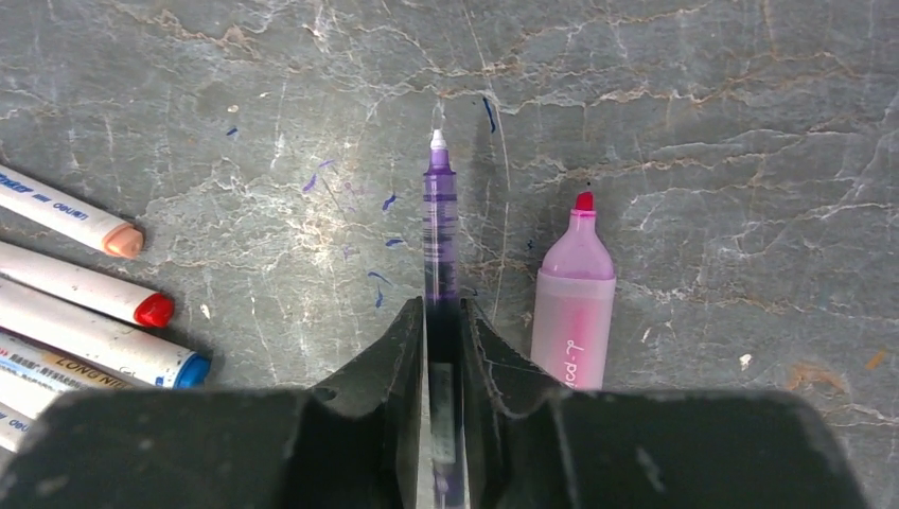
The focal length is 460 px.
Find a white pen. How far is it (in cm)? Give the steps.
Pixel: (136, 304)
Opposite edges: (78, 303), (88, 271)
Apparent span = √((88 - 78)² + (303 - 271)²) = 34 px
Real span ≈ 1.2 cm
Distance = focal length × real span / apparent span = 460 × 1.2 / 34 = 16.2 cm
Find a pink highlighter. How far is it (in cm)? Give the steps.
Pixel: (576, 276)
Opposite edges: (536, 284), (613, 294)
Apparent span = √((613 - 536)² + (294 - 284)²) = 78 px
Real span ≈ 2.3 cm
Distance = focal length × real span / apparent span = 460 × 2.3 / 78 = 13.6 cm
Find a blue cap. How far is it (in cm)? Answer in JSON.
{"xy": [195, 370], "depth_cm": 16.7}
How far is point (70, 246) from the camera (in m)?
0.172
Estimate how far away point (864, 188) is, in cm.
13.3
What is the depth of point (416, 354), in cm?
10.1
